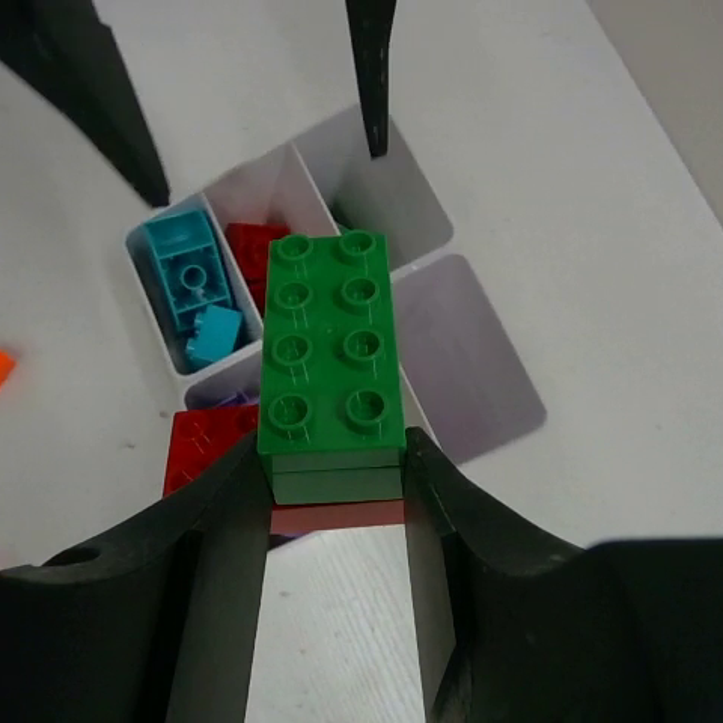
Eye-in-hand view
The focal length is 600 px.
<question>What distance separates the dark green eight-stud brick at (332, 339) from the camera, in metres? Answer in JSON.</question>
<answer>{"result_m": 0.140}</answer>
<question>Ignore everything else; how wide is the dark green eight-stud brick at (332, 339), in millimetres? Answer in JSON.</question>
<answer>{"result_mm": 31}</answer>
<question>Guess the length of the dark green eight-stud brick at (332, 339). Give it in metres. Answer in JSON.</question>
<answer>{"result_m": 0.067}</answer>
